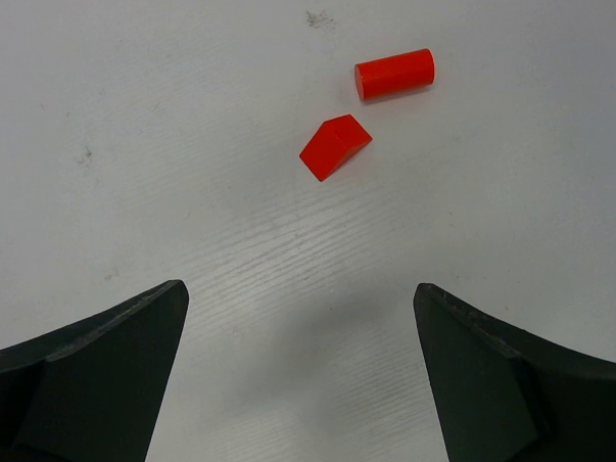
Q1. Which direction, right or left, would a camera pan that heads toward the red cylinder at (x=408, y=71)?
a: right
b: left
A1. a

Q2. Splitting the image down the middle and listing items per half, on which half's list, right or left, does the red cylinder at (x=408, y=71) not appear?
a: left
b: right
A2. a

